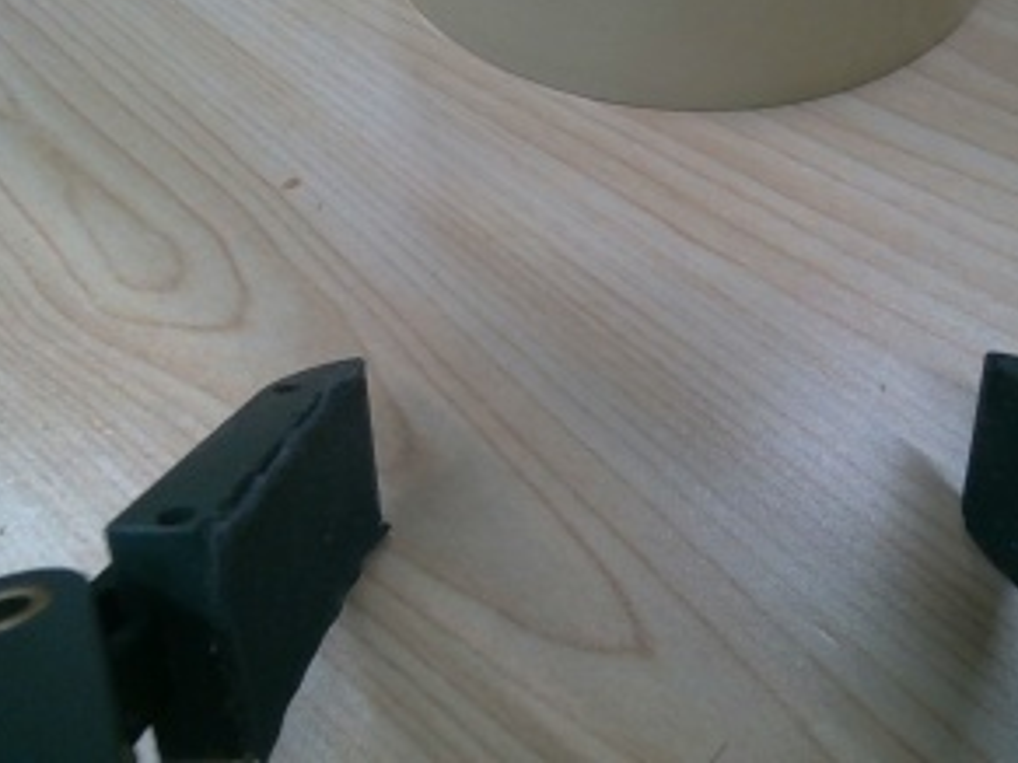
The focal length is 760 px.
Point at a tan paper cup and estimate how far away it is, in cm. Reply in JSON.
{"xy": [652, 15], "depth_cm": 12.2}
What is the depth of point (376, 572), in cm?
9.8
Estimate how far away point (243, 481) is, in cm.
6.1
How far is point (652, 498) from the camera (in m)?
0.103
